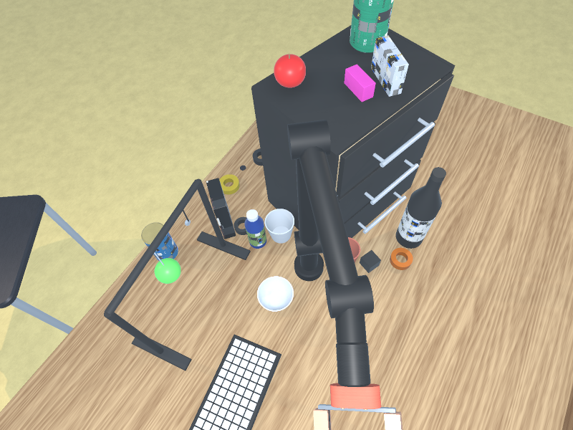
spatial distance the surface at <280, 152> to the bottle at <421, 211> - 0.369 m
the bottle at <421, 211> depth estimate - 0.954 m
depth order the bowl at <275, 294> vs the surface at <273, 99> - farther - The bowl at <275, 294>
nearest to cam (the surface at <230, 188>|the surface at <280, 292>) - The surface at <280, 292>
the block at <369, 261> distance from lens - 1.055 m
